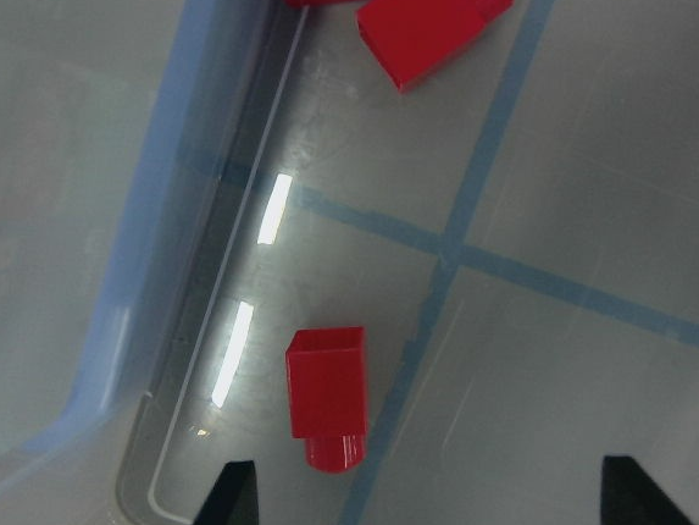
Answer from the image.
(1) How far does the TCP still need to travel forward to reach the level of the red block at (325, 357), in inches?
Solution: The red block at (325, 357) is 2.5 inches ahead.
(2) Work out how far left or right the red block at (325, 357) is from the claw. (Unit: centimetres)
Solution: Roughly 3.5 centimetres to the left for the red block at (325, 357).
